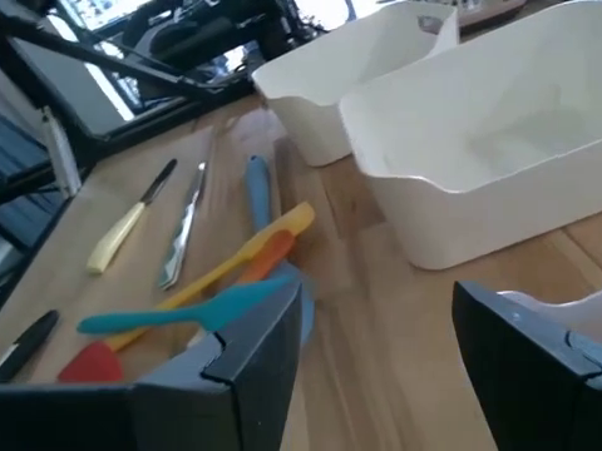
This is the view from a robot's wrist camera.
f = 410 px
What forward advance puts the fingertips level with the small knife at (104, 251)? No need to be exact.
Answer:
around 278 millimeters
How far are the tips of the gripper jaws from the blue handle at (257, 174)? No need to be exact.
Answer:
around 333 millimeters
The gripper must shift which way to line up with the small knife at (104, 251), left or right?
Answer:
left
